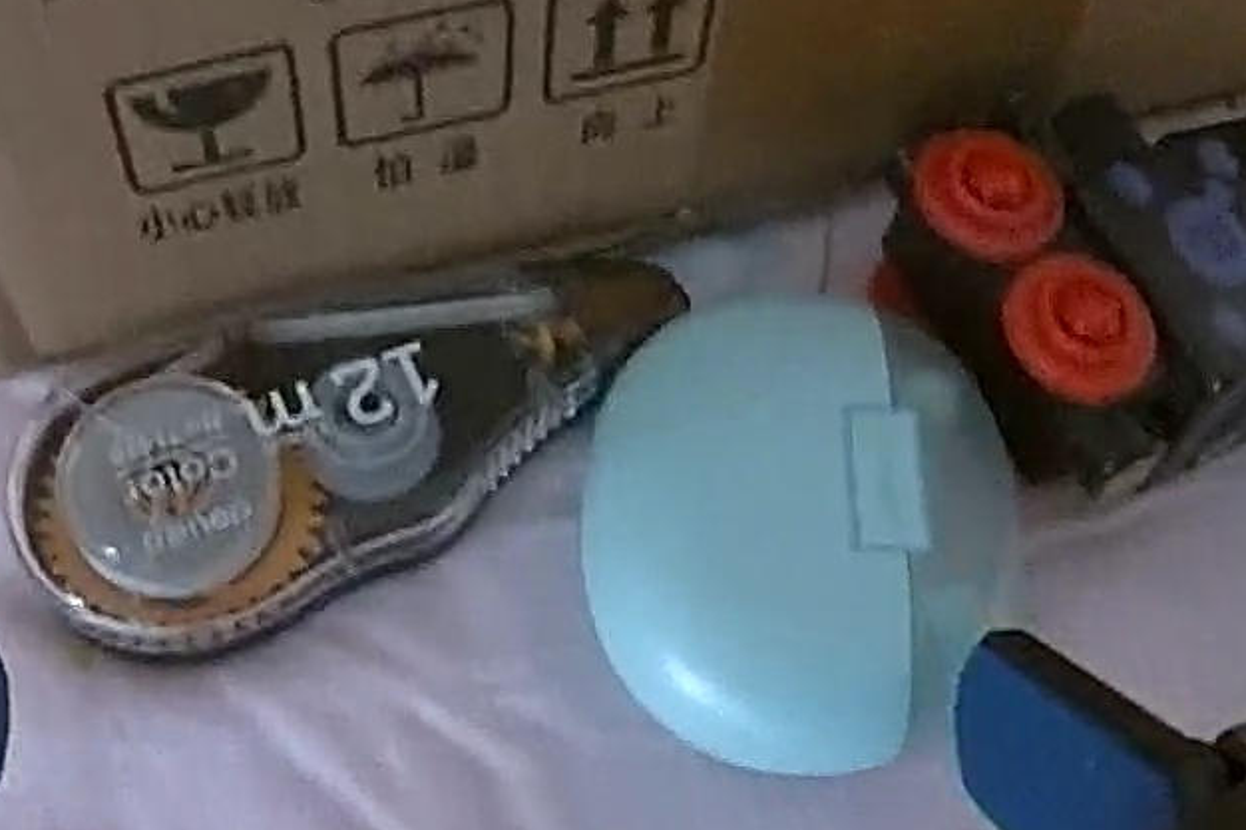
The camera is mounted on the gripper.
[request] For the shortest reach from an image edge to the black cube toy, should the arm enter from the left or right edge?
(A) right (B) left
[reply] (A) right
[request] If you pull the black cube toy toward the centre of the photo, on which side of it are you, right or left?
(A) right (B) left
[reply] (B) left
